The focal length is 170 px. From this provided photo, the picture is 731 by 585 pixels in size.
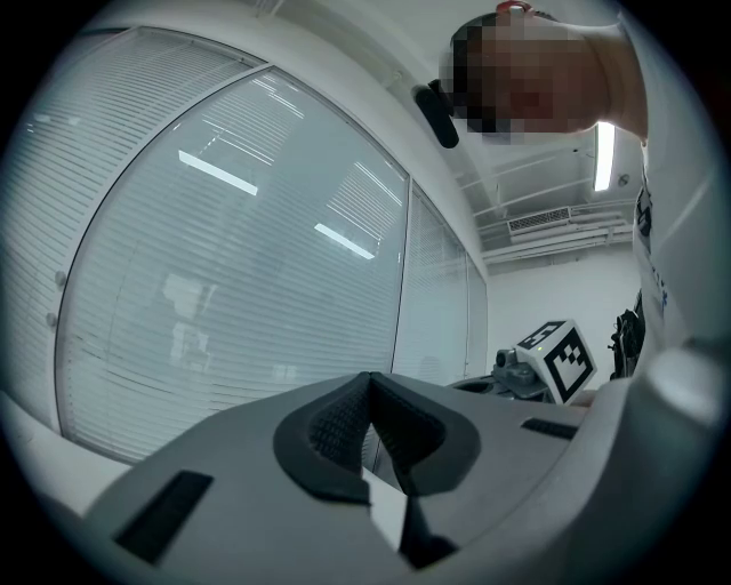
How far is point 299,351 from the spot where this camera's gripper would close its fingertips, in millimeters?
406

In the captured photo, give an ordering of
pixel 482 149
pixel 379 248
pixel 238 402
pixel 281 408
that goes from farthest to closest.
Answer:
pixel 482 149, pixel 379 248, pixel 238 402, pixel 281 408

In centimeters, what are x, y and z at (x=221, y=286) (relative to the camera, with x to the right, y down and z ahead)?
(-33.8, -0.9, 33.0)

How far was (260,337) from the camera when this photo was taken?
383 millimetres

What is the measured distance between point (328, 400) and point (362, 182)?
812 millimetres

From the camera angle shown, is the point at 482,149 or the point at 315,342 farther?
the point at 482,149

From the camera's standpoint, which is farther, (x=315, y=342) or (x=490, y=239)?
(x=490, y=239)

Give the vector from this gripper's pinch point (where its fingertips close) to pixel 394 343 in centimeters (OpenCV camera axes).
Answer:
(10.8, 17.2, 59.7)

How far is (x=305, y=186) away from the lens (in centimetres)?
50.1

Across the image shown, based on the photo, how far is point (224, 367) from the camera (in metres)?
0.315

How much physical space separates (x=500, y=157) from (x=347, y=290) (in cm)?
235.7

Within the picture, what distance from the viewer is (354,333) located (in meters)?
0.578

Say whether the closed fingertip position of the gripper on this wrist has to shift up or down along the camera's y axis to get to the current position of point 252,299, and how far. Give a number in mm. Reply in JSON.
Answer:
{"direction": "up", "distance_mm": 29}

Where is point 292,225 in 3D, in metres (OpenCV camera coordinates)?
(-0.217, -0.189, 0.466)

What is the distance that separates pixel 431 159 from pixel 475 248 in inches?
48.23

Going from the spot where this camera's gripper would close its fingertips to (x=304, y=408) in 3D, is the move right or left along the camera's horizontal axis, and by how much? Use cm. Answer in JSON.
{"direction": "left", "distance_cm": 3.5}

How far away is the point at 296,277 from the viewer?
463mm

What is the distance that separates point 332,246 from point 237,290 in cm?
31.8

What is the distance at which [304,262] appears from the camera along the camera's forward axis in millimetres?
484

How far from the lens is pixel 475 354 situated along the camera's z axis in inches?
60.71

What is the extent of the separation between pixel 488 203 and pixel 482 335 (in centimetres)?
181.3

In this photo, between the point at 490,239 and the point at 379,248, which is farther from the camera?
the point at 490,239

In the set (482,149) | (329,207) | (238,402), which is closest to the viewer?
(238,402)

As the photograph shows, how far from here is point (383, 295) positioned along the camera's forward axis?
694mm

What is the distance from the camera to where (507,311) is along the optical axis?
201.1 centimetres

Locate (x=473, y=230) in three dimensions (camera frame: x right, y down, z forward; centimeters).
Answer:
(143.8, -81.3, 205.6)

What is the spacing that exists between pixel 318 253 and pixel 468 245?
5.942 ft
